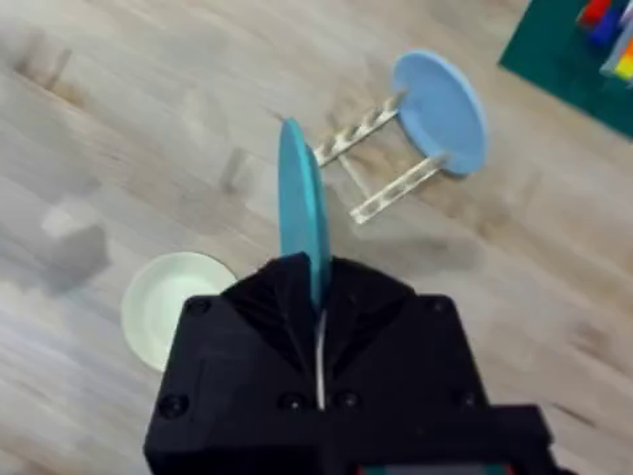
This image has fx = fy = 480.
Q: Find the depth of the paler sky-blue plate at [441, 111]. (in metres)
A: approximately 0.407 metres
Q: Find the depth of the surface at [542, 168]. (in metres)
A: approximately 0.482 metres
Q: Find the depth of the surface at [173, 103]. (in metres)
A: approximately 0.464 metres
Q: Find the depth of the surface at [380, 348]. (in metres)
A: approximately 0.133 metres
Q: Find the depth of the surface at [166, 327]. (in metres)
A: approximately 0.456 metres
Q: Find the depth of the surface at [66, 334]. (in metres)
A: approximately 0.455 metres
